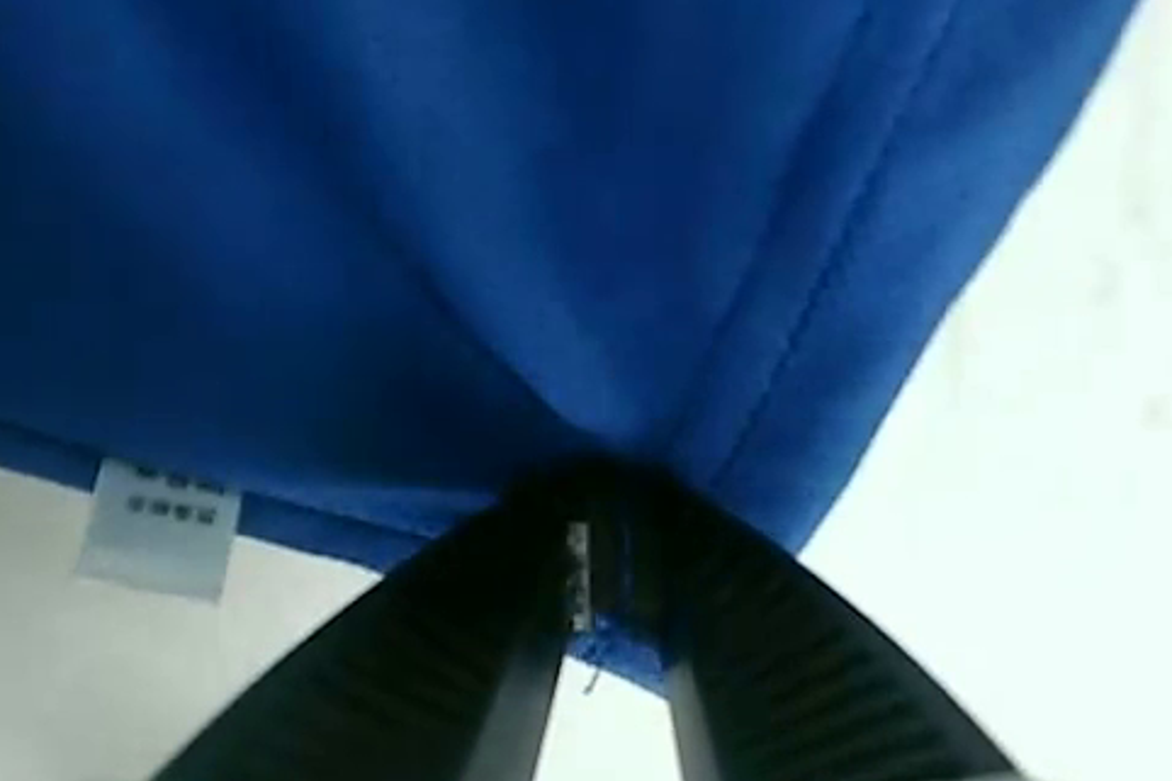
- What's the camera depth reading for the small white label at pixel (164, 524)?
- 131 mm
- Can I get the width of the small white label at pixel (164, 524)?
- 16 mm
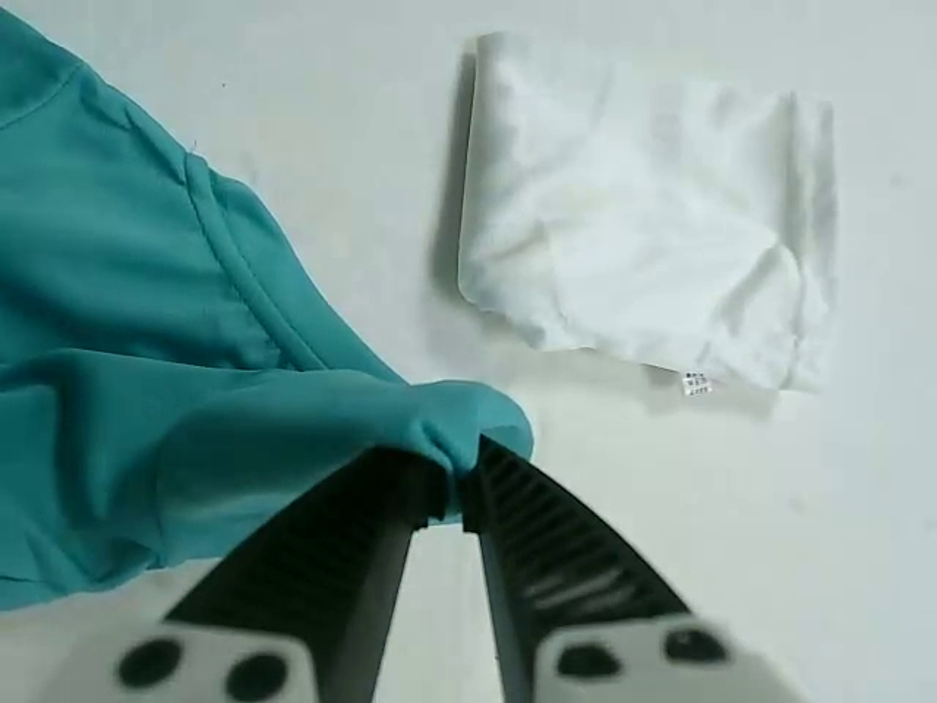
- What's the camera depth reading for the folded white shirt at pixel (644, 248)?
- 252 mm
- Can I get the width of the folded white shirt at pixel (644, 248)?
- 155 mm
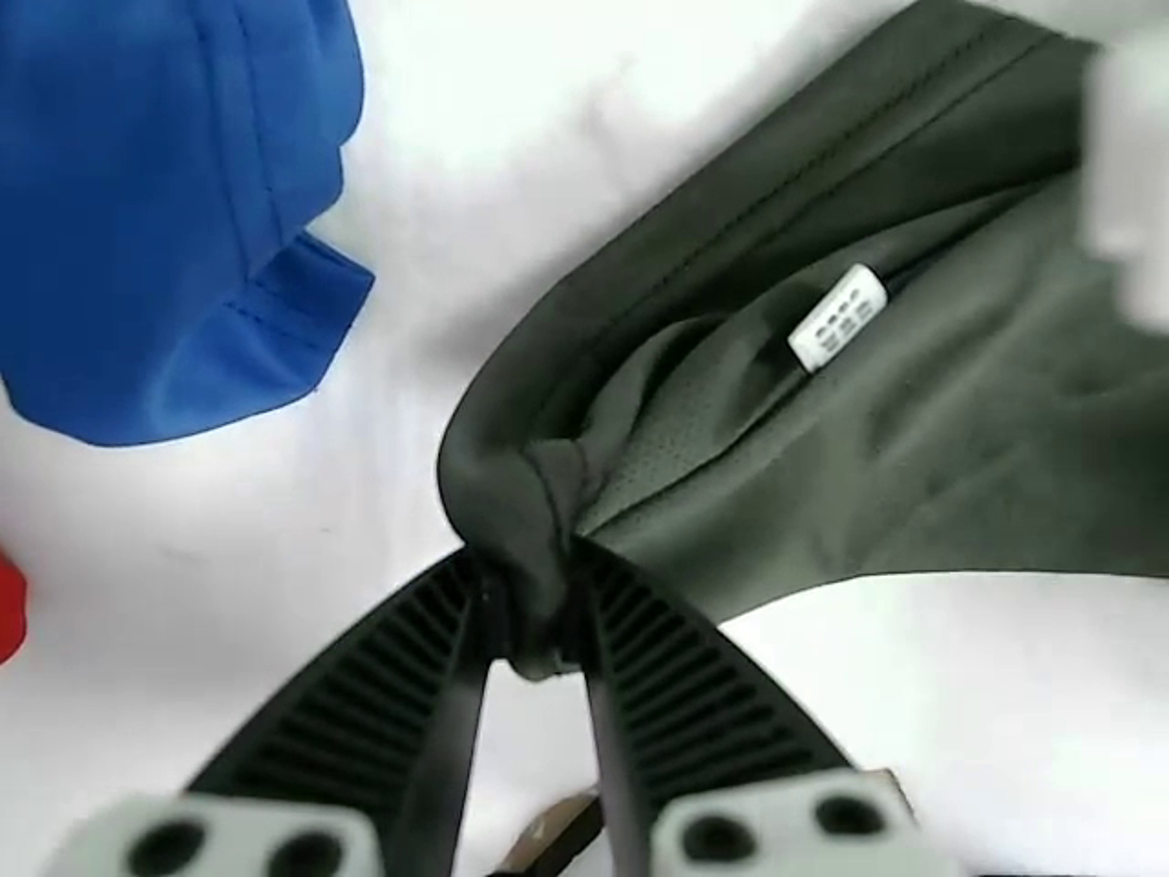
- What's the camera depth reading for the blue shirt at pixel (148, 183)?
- 126 mm
